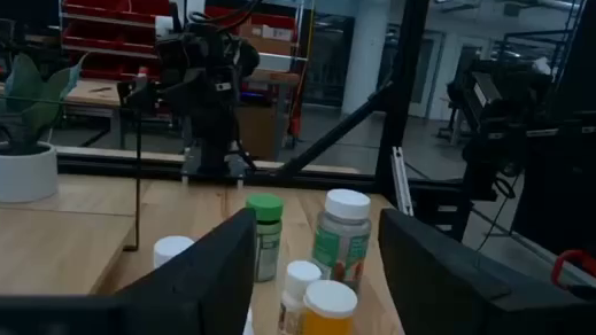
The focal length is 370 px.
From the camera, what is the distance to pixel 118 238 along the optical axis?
41.4 centimetres

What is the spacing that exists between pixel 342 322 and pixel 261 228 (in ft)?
0.49

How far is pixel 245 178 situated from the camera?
2.479 feet

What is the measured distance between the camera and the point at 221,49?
1.852 ft

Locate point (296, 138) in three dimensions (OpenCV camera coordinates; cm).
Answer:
(-1.5, -31.7, 401.6)

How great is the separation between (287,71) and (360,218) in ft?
7.26

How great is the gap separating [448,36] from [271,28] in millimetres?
2630

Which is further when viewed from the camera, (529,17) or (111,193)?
(529,17)

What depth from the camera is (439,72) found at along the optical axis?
14.627 ft

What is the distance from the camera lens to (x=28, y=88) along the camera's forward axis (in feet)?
1.77

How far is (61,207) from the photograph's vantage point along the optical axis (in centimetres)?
56.6

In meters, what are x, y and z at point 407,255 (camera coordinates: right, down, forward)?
(0.025, 0.020, 0.087)

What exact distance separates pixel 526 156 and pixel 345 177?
0.35 meters

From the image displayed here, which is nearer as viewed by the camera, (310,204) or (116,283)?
(116,283)

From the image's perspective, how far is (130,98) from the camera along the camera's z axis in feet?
1.68

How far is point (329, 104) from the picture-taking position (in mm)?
4696

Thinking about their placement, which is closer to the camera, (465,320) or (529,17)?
(465,320)

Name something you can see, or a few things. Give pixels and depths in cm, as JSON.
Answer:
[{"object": "bottles", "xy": [340, 235], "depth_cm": 39.1}]
